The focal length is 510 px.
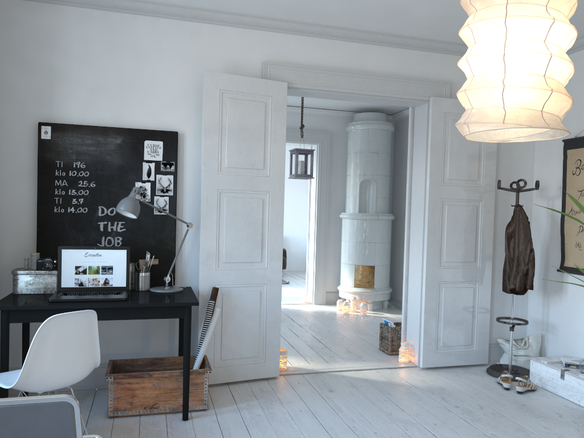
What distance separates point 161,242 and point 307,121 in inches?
159

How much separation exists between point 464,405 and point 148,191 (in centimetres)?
275

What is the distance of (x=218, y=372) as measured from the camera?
3825 millimetres

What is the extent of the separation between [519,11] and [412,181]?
329 centimetres

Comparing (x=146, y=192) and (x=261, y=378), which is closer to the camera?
(x=146, y=192)

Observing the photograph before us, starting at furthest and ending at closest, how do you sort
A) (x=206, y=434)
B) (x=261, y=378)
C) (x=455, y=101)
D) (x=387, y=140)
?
(x=387, y=140), (x=455, y=101), (x=261, y=378), (x=206, y=434)

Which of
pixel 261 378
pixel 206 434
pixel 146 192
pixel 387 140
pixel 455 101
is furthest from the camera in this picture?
pixel 387 140

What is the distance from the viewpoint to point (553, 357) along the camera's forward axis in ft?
13.6

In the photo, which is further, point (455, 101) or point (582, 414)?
point (455, 101)

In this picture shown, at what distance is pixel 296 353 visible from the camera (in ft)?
15.7

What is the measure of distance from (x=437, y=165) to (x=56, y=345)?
3.24 m

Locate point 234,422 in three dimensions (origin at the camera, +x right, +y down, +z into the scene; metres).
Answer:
(-0.36, 1.22, 3.19)

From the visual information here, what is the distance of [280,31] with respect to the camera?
3984 millimetres

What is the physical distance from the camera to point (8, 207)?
353 centimetres

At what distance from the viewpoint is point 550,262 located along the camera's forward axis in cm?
449

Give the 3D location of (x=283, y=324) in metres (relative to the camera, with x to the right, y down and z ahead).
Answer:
(-0.10, 1.14, 5.97)

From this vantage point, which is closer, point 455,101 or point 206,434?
point 206,434

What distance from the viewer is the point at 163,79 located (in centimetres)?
378

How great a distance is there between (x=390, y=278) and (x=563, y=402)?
13.1 ft

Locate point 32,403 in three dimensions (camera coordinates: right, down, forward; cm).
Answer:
(-73, 49, 141)

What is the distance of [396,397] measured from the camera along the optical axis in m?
3.70

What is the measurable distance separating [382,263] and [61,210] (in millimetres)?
4494

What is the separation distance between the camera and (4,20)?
348 cm
